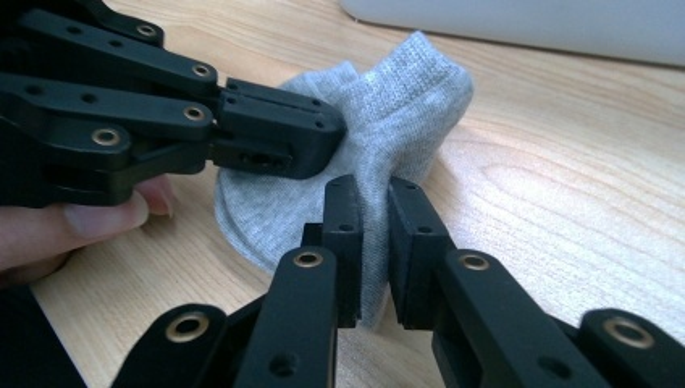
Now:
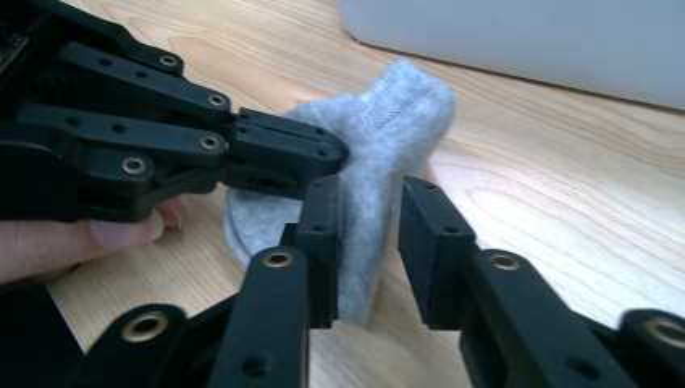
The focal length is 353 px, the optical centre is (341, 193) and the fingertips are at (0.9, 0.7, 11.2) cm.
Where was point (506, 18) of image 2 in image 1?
out of view
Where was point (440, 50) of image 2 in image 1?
[445, 23]
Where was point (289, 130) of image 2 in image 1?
[283, 100]
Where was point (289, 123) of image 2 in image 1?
[282, 94]
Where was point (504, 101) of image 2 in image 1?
[516, 71]
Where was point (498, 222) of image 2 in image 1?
[517, 199]
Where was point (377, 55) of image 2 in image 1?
[376, 33]
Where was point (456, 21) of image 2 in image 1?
out of view
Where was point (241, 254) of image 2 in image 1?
[235, 241]
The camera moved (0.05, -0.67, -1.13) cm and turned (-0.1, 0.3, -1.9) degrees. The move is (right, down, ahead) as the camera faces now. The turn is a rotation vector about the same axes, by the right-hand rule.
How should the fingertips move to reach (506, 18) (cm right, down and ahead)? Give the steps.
In image 1: out of view, so can't triangulate
Depth ≈ 13.9 cm
Right of the camera = (x - centre x) * depth / focal length = (506 - 341) * 13.9 / 353 = 6.5 cm
Down from the camera = (y - centre y) * depth / focal length = (18 - 193) * 13.9 / 353 = -6.9 cm
From the fingertips = (right, down, depth) - fingertips = (6.5, -6.9, 13.9) - (0.9, 0.7, 11.2) = (5.6, -7.6, 2.7) cm
Is that point where the fingertips would close? no
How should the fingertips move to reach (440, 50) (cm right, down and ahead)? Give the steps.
In image 1: (445, 23)
Lens distortion: small
Corrected for the turn = (445, 23) rotated by (0.1, -0.3, 1.9) degrees = (449, 26)
Shift in y = 26 - 50 = -24 px
Pixels from centre = 26 - 193 = -167 px
Depth = (focal length * move down - pixels from centre * move ahead) / shift = (353 * (-0.67) - (-167) * (-1.13)) / (-24) = (-236.51 - 188.71) / (-24) = -425.22 / (-24) = 17.7 cm
Right of the camera = (x - centre x) * depth / focal length = (440 - 341) * 17.7 / 353 = 5.0 cm
Down from the camera = (y - centre y) * depth / focal length = (50 - 193) * 17.7 / 353 = -7.2 cm
From the fingertips = (right, down, depth) - fingertips = (5.0, -7.2, 17.7) - (0.9, 0.7, 11.2) = (4.1, -7.9, 6.5) cm
Is that point where the fingertips would close? no
